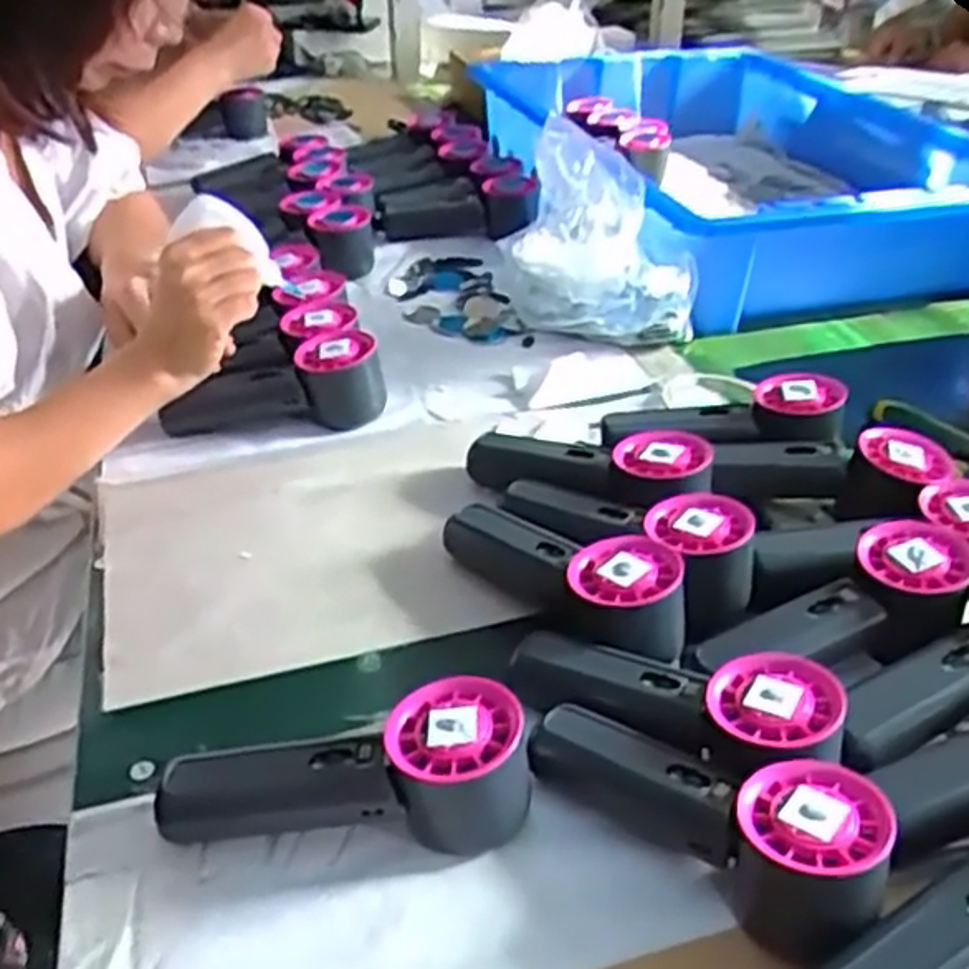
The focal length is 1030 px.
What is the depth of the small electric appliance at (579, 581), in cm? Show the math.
Endpoints: (443, 538), (684, 609)
Physical span ≈ 13.5 cm
Span in pixels = √((684 - 443)² + (609 - 538)²) = 251 px
Depth = focal length × physical span / span in pixels = 1030 × 13.5 / 251 = 55.4 cm
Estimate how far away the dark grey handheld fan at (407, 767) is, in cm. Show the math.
Endpoints: (163, 774), (532, 774)
Physical span ≈ 16.0 cm
Span in pixels = 532 - 163 = 369 px
Depth = focal length × physical span / span in pixels = 1030 × 16.0 / 369 = 44.7 cm
